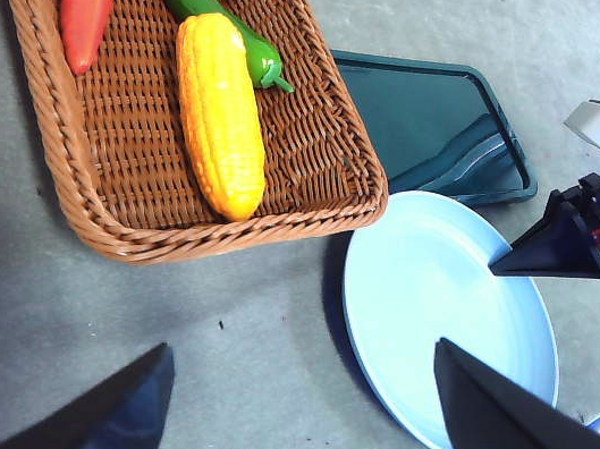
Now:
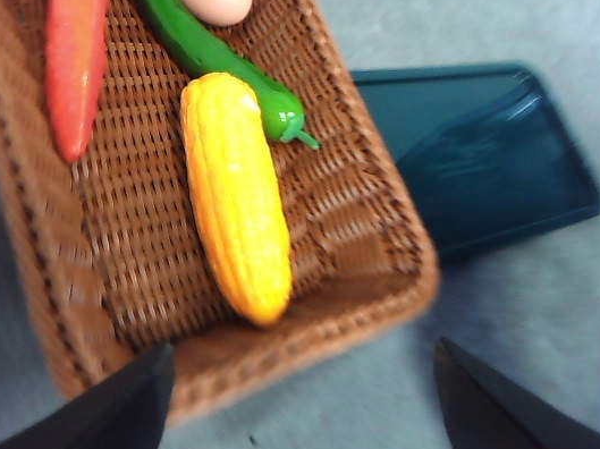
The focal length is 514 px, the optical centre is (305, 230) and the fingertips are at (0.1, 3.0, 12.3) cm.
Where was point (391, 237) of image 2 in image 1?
[353, 168]
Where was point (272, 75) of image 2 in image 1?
[256, 34]
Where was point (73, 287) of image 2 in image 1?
[82, 149]
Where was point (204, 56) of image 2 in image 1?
[198, 6]
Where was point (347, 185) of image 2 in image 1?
[316, 126]
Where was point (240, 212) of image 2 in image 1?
[225, 121]
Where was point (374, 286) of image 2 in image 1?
[336, 204]
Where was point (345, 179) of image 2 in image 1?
[315, 121]
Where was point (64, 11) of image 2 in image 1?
out of view
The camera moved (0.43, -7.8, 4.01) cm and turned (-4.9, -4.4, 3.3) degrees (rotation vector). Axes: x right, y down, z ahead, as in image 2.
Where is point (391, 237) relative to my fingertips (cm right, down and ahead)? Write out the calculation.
Same point in image 1: (353, 168)
Lens distortion: small
Corrected for the turn = (353, 168) rotated by (4.9, 4.4, -3.3) degrees = (389, 118)
Parallax in y = 118 - 237 = -119 px
Pixels from centre = 118 - 230 = -112 px
Depth = (focal length * move down - pixels from centre * move ahead) / parallax = (514 * (-7.8) - (-112) * 4.01) / (-119) = (-4009.2 - (-449.12)) / (-119) = -3560.08 / (-119) = 29.9 cm
Right of the camera = (x - centre x) * depth / focal length = (391 - 305) * 29.9 / 514 = 5.0 cm
Down from the camera = (y - centre y) * depth / focal length = (237 - 230) * 29.9 / 514 = 0.4 cm
Offset = (right, down, depth) - fingertips = (5.0, 0.4, 29.9) - (0.1, 3.0, 12.3) = (4.9, -2.6, 17.6) cm
Would closing now pinch that exact spot? no
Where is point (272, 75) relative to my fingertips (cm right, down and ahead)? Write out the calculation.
Same point in image 1: (256, 34)
Lens distortion: small
Corrected for the turn = (256, 34) rotated by (4.9, 4.4, -3.3) degrees = (282, -15)
Parallax in y = -15 - 75 = -90 px
Pixels from centre = -15 - 230 = -245 px
Depth = (focal length * move down - pixels from centre * move ahead) / parallax = (514 * (-7.8) - (-245) * 4.01) / (-90) = (-4009.2 - (-982.45)) / (-90) = -3026.75 / (-90) = 33.6 cm
Right of the camera = (x - centre x) * depth / focal length = (272 - 305) * 33.6 / 514 = -2.2 cm
Down from the camera = (y - centre y) * depth / focal length = (75 - 230) * 33.6 / 514 = -10.1 cm
Offset = (right, down, depth) - fingertips = (-2.2, -10.1, 33.6) - (0.1, 3.0, 12.3) = (-2.3, -13.1, 21.3) cm
Would closing now pinch that exact spot? no
